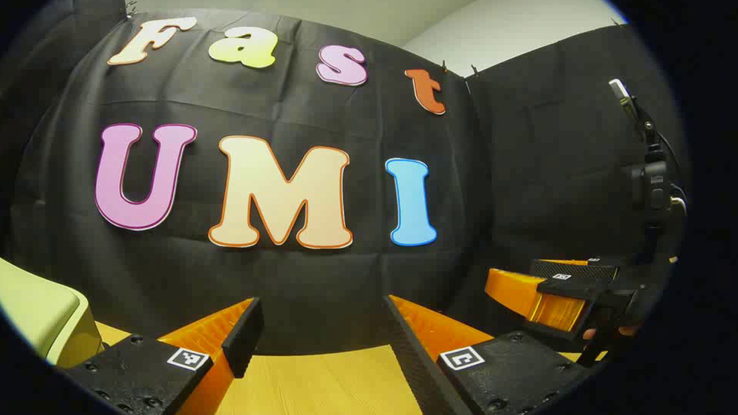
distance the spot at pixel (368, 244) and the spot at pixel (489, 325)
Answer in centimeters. Approx. 62.7 cm
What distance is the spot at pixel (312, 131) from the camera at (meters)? Approx. 0.593 m
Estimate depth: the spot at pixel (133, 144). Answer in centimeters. Approx. 34.4 cm
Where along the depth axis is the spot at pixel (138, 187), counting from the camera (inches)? Approx. 13.8 in
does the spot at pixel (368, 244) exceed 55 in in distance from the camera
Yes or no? No
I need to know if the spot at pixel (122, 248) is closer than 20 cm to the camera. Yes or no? No
